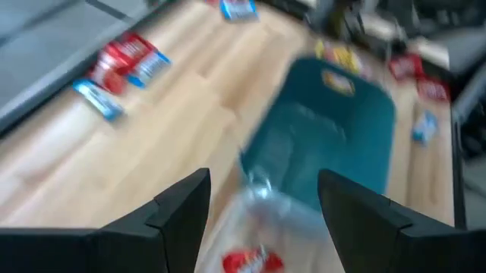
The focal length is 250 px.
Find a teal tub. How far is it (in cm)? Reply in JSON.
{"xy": [324, 130], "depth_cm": 49.3}
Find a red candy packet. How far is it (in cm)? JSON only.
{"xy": [248, 261], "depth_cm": 32.8}
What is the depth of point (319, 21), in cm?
65.2
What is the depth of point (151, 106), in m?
0.449
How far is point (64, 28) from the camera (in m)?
1.666
